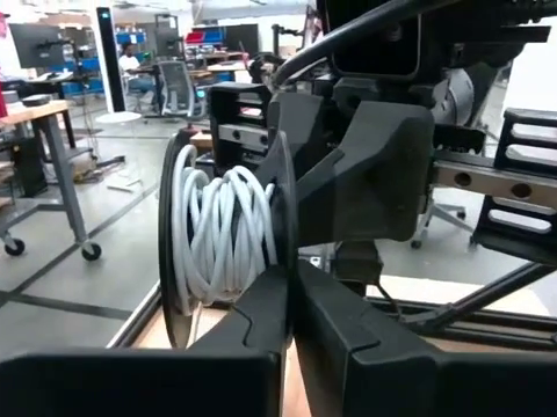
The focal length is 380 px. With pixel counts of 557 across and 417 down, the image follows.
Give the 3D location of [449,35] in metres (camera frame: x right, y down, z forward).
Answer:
(0.071, -0.072, 0.161)

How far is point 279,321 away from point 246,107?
0.534 ft

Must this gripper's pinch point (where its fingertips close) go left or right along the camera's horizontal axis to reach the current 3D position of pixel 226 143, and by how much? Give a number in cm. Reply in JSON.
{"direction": "left", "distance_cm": 3.3}

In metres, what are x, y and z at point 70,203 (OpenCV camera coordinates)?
(-1.273, -0.032, 2.206)

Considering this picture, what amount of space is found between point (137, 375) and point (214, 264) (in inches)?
2.84

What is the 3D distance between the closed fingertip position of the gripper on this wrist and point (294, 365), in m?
0.552

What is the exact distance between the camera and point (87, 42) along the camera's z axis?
473.7 cm

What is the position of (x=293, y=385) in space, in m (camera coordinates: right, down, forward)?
(0.022, 0.270, 0.573)

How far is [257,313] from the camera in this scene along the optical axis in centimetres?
7.1

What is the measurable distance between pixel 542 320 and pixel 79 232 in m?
2.411

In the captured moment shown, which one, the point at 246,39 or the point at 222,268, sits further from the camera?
the point at 246,39

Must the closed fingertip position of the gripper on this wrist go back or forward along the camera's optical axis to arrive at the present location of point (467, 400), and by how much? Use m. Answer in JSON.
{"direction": "back", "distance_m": 0.073}

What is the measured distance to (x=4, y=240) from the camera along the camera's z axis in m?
2.480

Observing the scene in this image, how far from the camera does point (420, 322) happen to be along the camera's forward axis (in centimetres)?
67.0

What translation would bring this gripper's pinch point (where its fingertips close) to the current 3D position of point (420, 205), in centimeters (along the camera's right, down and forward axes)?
(5.6, -2.1, 4.9)

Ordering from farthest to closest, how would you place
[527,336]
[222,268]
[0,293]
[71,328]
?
[0,293], [71,328], [527,336], [222,268]

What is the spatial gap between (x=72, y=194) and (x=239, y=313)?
8.103 ft

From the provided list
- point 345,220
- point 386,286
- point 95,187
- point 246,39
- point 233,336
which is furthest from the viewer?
point 246,39

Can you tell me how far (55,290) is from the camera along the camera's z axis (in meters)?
2.155

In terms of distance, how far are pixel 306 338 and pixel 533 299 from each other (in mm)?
830

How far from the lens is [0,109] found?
1490mm

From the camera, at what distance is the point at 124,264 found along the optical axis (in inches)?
95.19

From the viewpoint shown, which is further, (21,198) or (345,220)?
(21,198)

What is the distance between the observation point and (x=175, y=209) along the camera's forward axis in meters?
0.103

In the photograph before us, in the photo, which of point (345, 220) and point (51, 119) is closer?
point (345, 220)

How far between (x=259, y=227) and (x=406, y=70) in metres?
0.112

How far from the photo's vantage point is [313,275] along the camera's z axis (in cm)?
9.2
